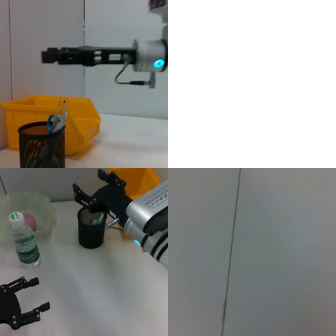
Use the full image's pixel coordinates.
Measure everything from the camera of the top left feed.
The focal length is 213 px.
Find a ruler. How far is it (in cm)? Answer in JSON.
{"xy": [62, 107], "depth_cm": 38.6}
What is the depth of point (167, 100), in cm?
85.6
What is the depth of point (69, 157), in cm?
50.0
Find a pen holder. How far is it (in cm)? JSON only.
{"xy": [42, 145], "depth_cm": 35.3}
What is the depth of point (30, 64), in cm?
63.5
